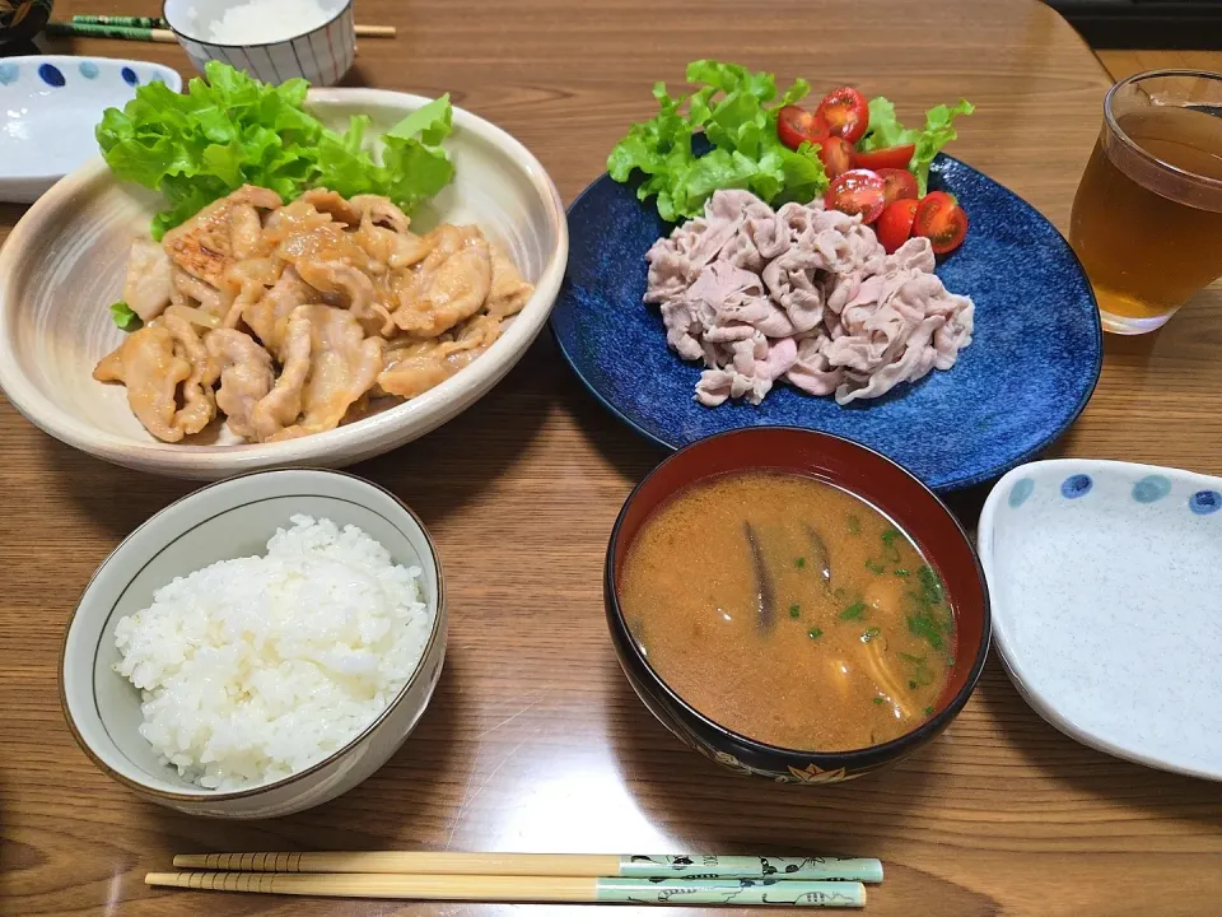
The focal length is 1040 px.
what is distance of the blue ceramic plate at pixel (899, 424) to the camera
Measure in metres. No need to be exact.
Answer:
about 0.41 m
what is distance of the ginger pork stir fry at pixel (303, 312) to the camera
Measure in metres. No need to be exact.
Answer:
about 0.41 m
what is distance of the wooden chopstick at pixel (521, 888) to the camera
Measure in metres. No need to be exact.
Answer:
about 0.30 m
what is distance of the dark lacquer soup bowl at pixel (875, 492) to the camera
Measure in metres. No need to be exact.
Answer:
about 0.33 m
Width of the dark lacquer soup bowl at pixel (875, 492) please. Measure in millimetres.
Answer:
about 116 mm
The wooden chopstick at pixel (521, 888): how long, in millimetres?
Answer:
about 205 mm
